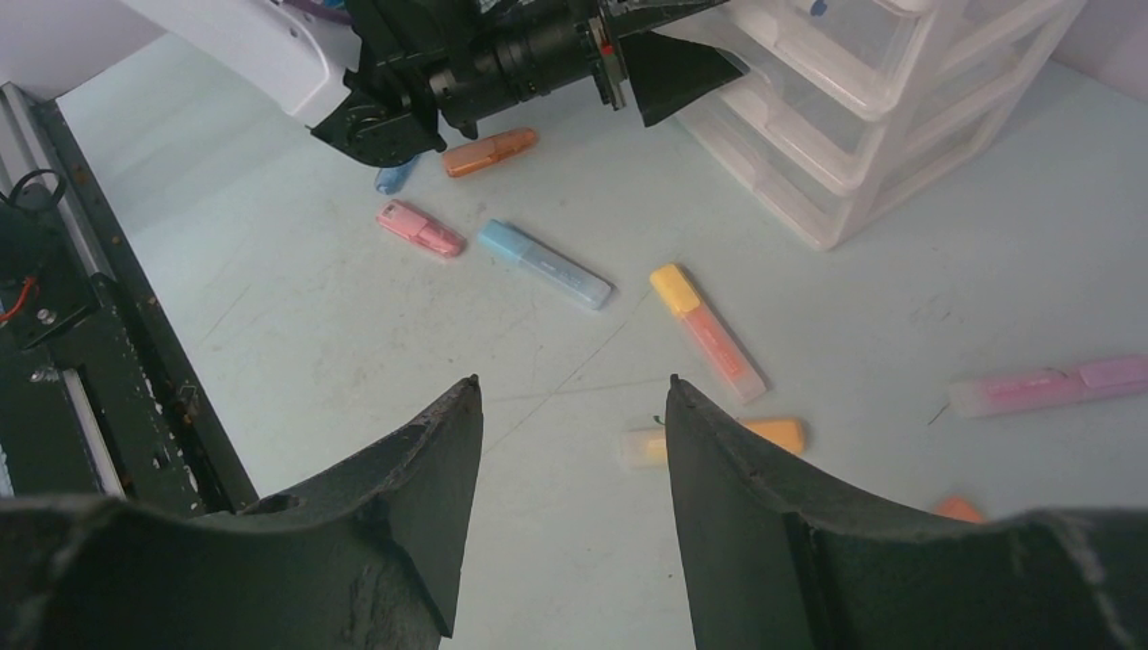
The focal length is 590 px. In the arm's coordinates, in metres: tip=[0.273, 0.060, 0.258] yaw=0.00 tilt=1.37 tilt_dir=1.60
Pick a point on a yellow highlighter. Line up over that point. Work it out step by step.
Yellow highlighter: at (643, 443)
Where the gripper would land: (629, 530)
Offset right in the picture ≈ 0.011 m
Offset up in the picture ≈ 0.052 m
Picture right, in the arm's axes = (cos(yaw), sin(yaw)) = (cos(0.00), sin(0.00)) = (1.000, 0.000)
Picture up, in the arm's axes = (-sin(yaw), cos(yaw)) = (0.000, 1.000)
Move = offset right * picture right + offset up * picture up = 0.011 * (1.000, 0.000) + 0.052 * (0.000, 1.000) = (0.011, 0.052) m
Goal = tip + move = (0.273, 0.060) + (0.011, 0.052) = (0.284, 0.112) m
Distance to move = sqrt(0.011^2 + 0.052^2) = 0.053 m
Lined up already (within 0.02 m)? 0.053 >= 0.02, so no
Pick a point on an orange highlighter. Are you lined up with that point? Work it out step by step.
Orange highlighter: at (676, 290)
Where the gripper would land: (629, 530)
Offset right in the picture ≈ 0.040 m
Offset up in the picture ≈ 0.160 m
Picture right, in the arm's axes = (cos(yaw), sin(yaw)) = (cos(0.00), sin(0.00)) = (1.000, 0.000)
Picture up, in the arm's axes = (-sin(yaw), cos(yaw)) = (0.000, 1.000)
Move = offset right * picture right + offset up * picture up = 0.040 * (1.000, 0.000) + 0.160 * (0.000, 1.000) = (0.040, 0.160) m
Goal = tip + move = (0.273, 0.060) + (0.040, 0.160) = (0.313, 0.220) m
Distance to move = sqrt(0.040^2 + 0.160^2) = 0.165 m
Lined up (within 0.02 m)? 0.165 >= 0.02, so no
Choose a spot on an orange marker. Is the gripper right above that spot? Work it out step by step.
Orange marker: at (471, 156)
Where the gripper would land: (629, 530)
Offset right in the picture ≈ -0.126 m
Offset up in the picture ≈ 0.311 m
Picture right, in the arm's axes = (cos(yaw), sin(yaw)) = (cos(0.00), sin(0.00)) = (1.000, 0.000)
Picture up, in the arm's axes = (-sin(yaw), cos(yaw)) = (0.000, 1.000)
Move = offset right * picture right + offset up * picture up = -0.126 * (1.000, 0.000) + 0.311 * (0.000, 1.000) = (-0.126, 0.311) m
Goal = tip + move = (0.273, 0.060) + (-0.126, 0.311) = (0.147, 0.371) m
Distance to move = sqrt((-0.126)^2 + 0.311^2) = 0.336 m
Lined up (within 0.02 m)? 0.336 >= 0.02, so no
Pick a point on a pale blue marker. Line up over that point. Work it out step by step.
Pale blue marker: at (500, 236)
Where the gripper would land: (629, 530)
Offset right in the picture ≈ -0.094 m
Offset up in the picture ≈ 0.220 m
Picture right, in the arm's axes = (cos(yaw), sin(yaw)) = (cos(0.00), sin(0.00)) = (1.000, 0.000)
Picture up, in the arm's axes = (-sin(yaw), cos(yaw)) = (0.000, 1.000)
Move = offset right * picture right + offset up * picture up = -0.094 * (1.000, 0.000) + 0.220 * (0.000, 1.000) = (-0.094, 0.220) m
Goal = tip + move = (0.273, 0.060) + (-0.094, 0.220) = (0.179, 0.280) m
Distance to move = sqrt((-0.094)^2 + 0.220^2) = 0.239 m
Lined up already (within 0.02 m)? 0.239 >= 0.02, so no
